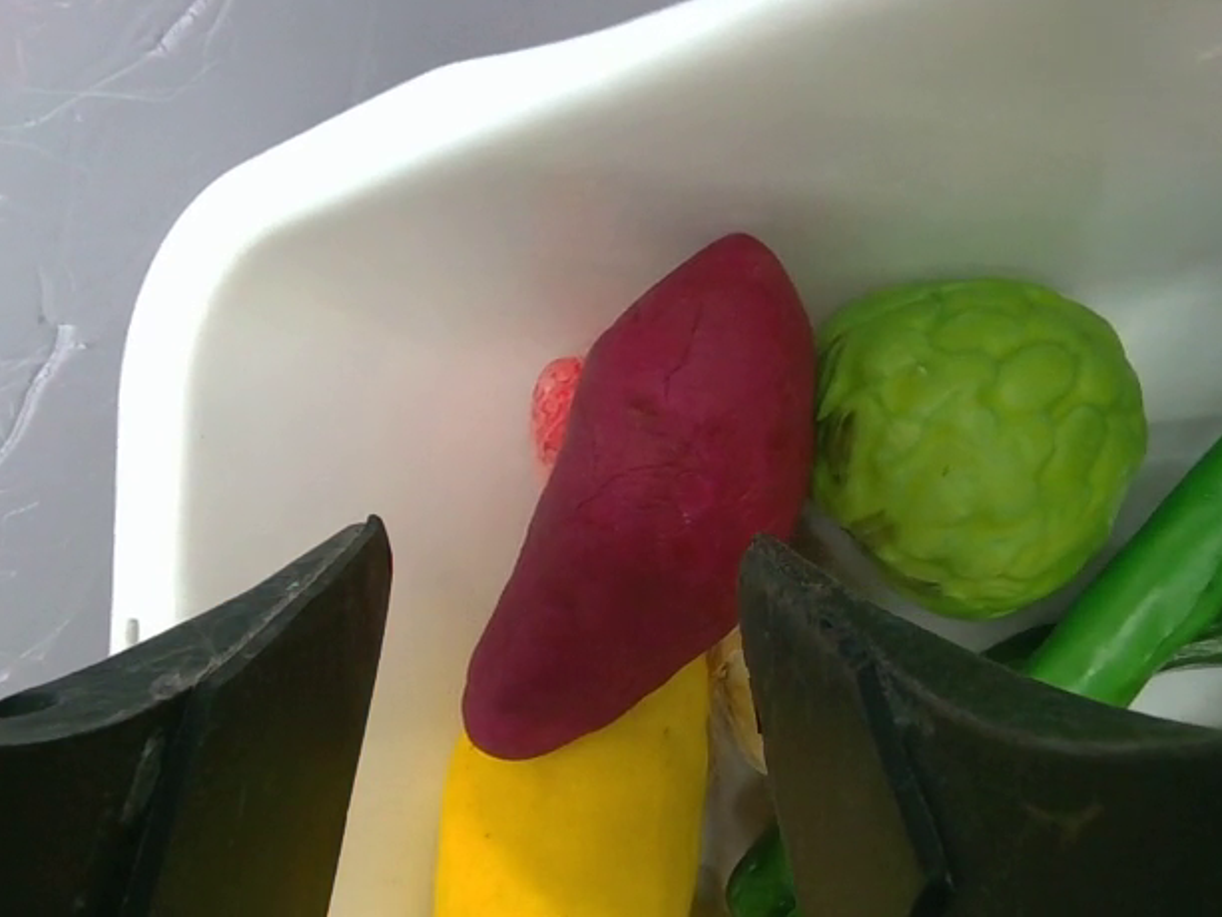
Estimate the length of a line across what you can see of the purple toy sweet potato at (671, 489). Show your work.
True span: about 10.2 cm
Endpoints: (578, 736), (763, 248)
Span in the image = sqrt((763 - 578)^2 + (736 - 248)^2) = 522 px
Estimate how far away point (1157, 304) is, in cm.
18.8
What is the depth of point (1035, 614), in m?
0.194
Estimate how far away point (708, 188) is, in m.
0.146
